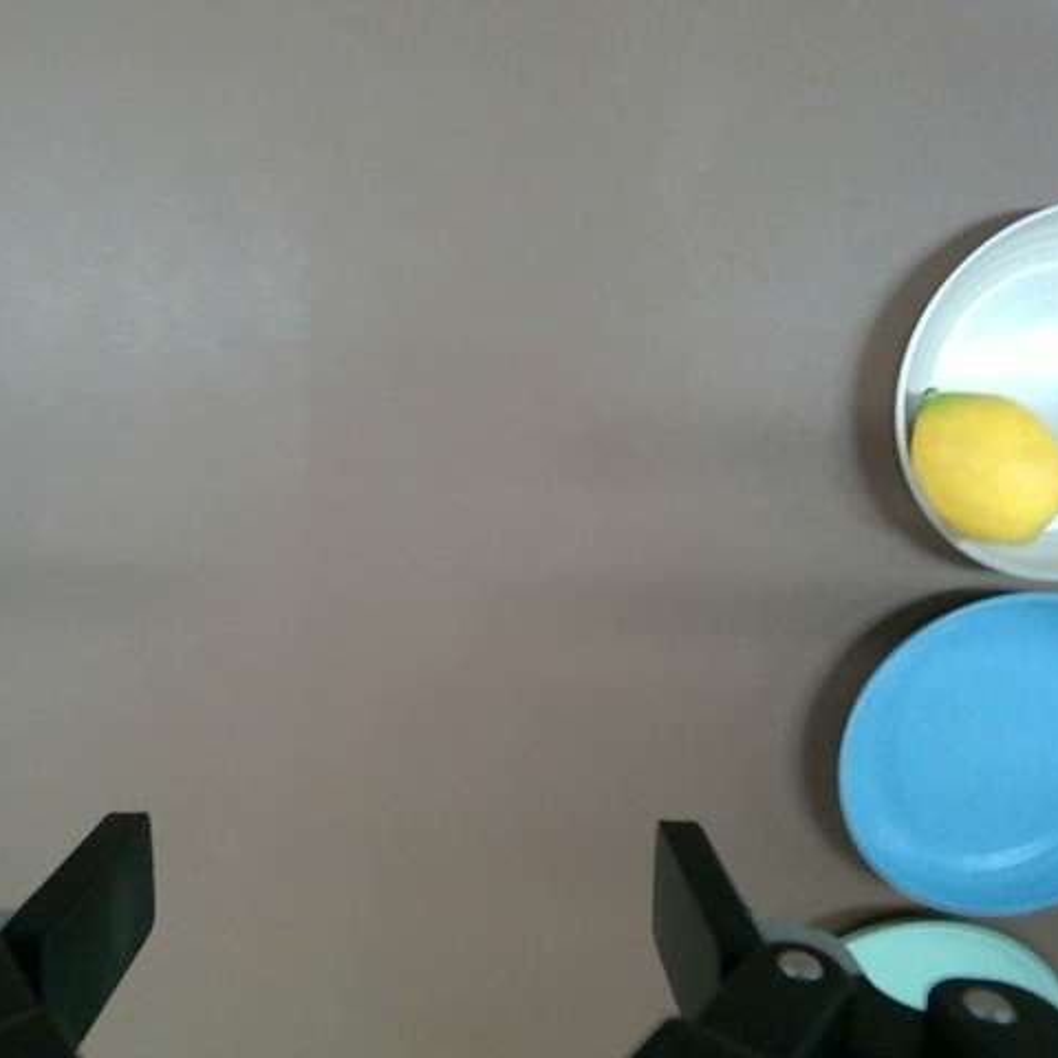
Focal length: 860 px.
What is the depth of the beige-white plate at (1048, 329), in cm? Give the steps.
Actual span ~ 19.2 cm
Edges: (1024, 217), (1024, 578)
Span in the image = 578 - 217 = 361 px
Distance from the camera = focal length * actual span / span in the image = 860 * 19.2 / 361 = 45.7 cm
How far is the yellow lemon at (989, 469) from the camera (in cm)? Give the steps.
Actual span ~ 7.4 cm
Edges: (984, 540), (995, 395)
Span in the image = sqrt((995 - 984)**2 + (540 - 395)**2) = 145 px
Distance from the camera = focal length * actual span / span in the image = 860 * 7.4 / 145 = 43.9 cm
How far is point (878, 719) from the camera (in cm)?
49.0
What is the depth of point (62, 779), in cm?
51.1
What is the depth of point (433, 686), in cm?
50.0
